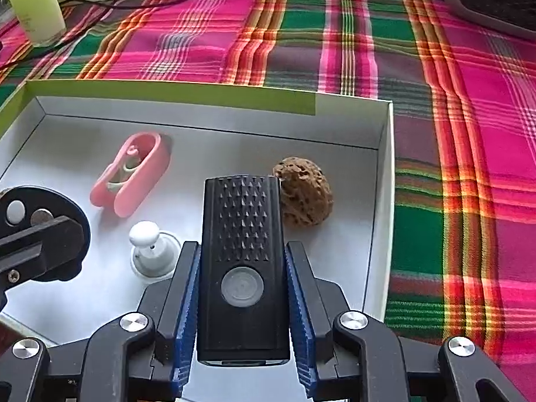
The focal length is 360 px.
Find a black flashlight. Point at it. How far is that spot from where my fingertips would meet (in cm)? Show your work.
Where the fingertips would meet: pixel (241, 262), depth ≈ 12.9 cm
Black flashlight: pixel (241, 262), depth ≈ 10.8 cm
Forward = object depth - fingertip depth = 10.8 - 12.9 = -2.1 cm
Right of the fingertips ≈ 0.0 cm
Down from the fingertips ≈ -0.6 cm
Distance = √(forward² + right² + down²) = √((-2.1)² + 0.0² + (-0.6)²) = 2.2 cm
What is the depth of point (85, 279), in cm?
16.1
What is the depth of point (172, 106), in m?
0.204
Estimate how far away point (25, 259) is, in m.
0.112
